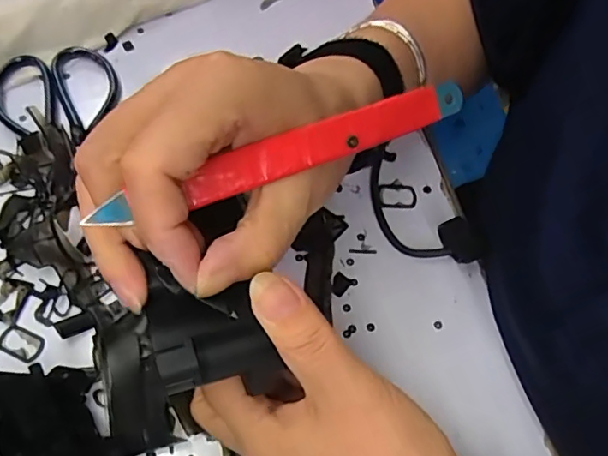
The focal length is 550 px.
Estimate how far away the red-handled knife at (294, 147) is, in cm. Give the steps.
Edge pixels: (81, 226), (463, 93)
Real size across the view ≈ 15.2 cm
Size in the image = √((463 − 81)² + (226 − 93)²) = 404 px
Depth = focal length × real size / size in the image = 550 × 15.2 / 404 = 20.7 cm
